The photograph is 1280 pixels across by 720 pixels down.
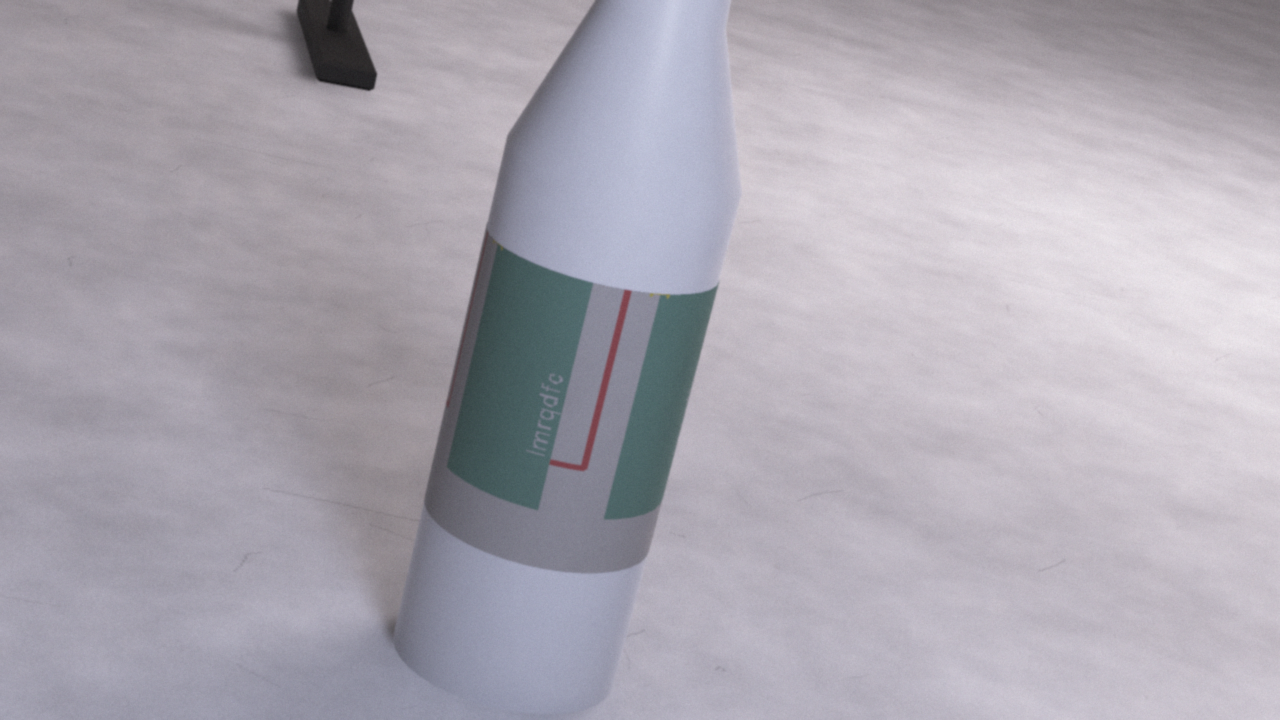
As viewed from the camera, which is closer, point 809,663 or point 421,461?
point 809,663

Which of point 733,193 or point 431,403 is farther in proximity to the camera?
point 431,403

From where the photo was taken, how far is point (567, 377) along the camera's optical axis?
58.0 centimetres

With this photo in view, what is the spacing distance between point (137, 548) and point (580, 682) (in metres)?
0.129

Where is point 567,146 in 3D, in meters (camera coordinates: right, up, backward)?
(-0.017, 0.051, -0.569)

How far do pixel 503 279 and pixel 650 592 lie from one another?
15.1cm

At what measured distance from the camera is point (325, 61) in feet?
3.979

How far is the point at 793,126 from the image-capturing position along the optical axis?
1397 mm

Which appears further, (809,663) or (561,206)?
(809,663)

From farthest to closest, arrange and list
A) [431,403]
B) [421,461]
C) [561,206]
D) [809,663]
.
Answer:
1. [431,403]
2. [421,461]
3. [809,663]
4. [561,206]

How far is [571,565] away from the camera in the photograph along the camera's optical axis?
0.597 metres

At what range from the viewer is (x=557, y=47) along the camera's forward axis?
145.3 centimetres

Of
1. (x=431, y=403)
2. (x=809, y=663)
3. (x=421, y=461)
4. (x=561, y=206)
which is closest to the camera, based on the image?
(x=561, y=206)

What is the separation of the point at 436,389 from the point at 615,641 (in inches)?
8.75

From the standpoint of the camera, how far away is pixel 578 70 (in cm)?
57.3

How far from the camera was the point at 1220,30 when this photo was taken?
2.343 meters

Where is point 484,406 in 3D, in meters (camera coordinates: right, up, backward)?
(-0.038, -0.011, -0.591)

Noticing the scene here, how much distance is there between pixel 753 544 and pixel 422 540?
169 mm

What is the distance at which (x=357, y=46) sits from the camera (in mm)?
1260

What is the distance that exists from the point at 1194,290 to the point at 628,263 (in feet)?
2.400

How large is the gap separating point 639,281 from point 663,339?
0.018m

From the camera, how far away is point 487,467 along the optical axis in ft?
1.943

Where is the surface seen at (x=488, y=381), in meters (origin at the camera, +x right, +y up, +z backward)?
(-0.037, -0.005, -0.589)
